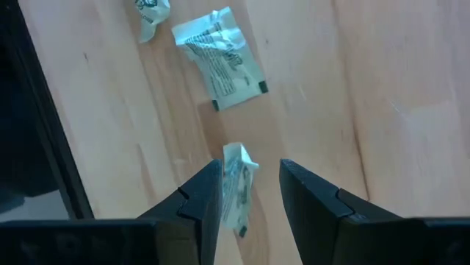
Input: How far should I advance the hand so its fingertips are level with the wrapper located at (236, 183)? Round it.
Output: Roughly 1 in.
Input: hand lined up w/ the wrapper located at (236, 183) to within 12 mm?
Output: no
